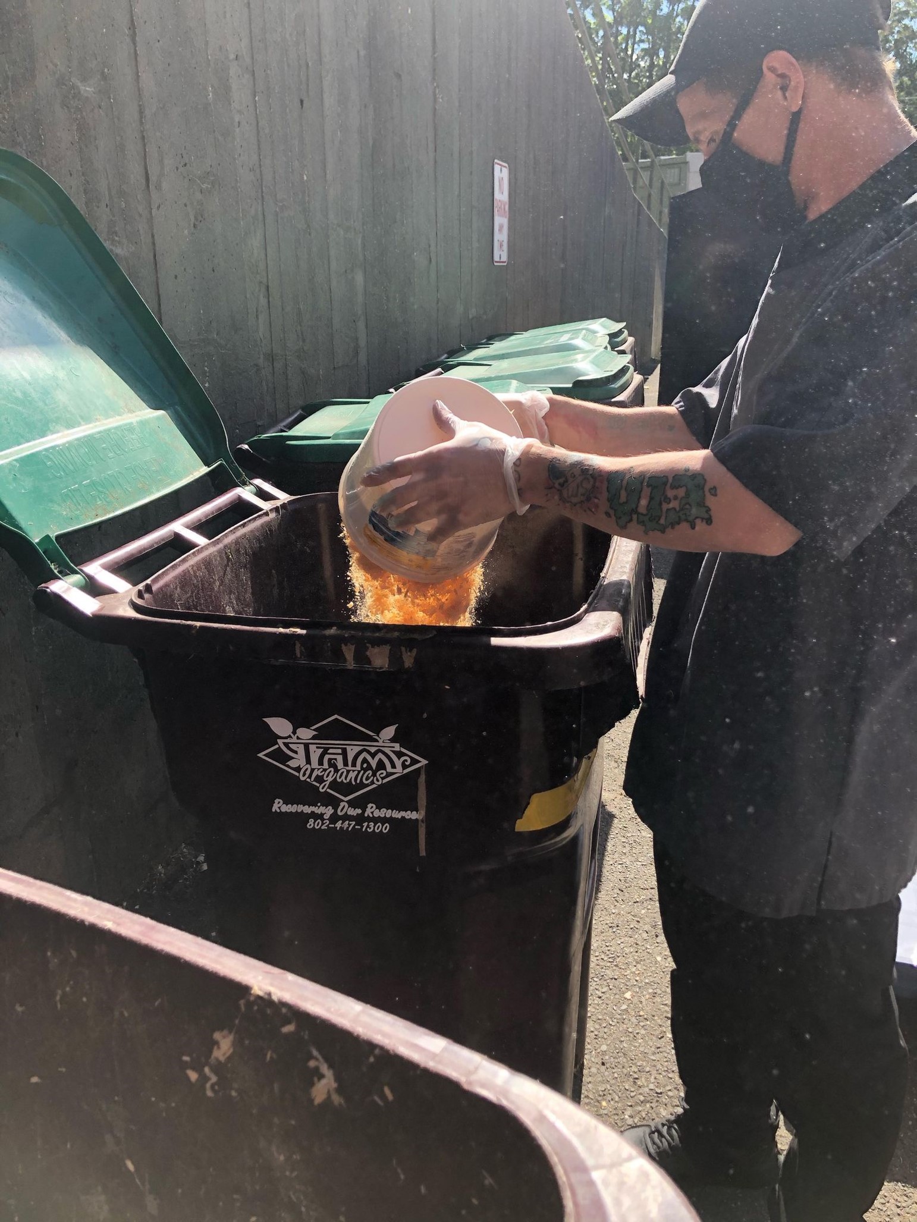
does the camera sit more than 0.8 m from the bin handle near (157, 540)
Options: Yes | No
Yes
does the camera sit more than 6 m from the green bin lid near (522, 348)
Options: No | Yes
No
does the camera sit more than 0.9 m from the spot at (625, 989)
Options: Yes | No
Yes
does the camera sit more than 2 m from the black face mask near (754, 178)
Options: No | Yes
No
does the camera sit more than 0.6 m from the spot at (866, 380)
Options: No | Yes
Yes
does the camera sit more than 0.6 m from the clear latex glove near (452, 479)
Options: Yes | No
Yes
